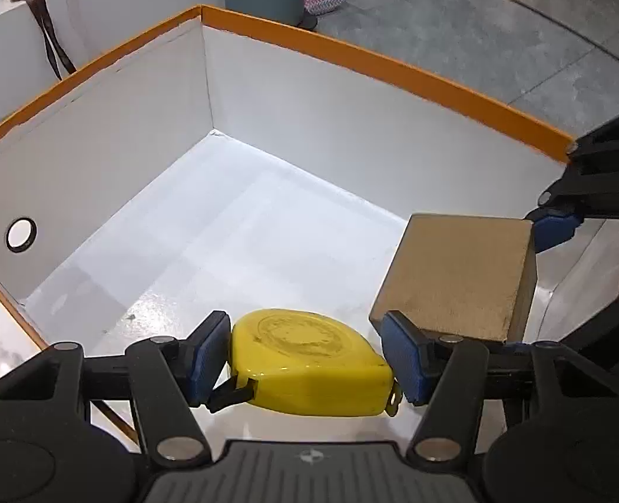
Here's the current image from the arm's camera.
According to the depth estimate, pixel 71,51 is 100.7 centimetres from the camera.
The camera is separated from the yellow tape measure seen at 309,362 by 13.0 centimetres.
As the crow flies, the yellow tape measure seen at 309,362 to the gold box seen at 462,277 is 8.7 centimetres.
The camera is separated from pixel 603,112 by 110.0 centimetres.
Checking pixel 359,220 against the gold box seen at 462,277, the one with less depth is the gold box seen at 462,277.
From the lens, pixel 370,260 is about 27.9 centimetres away.
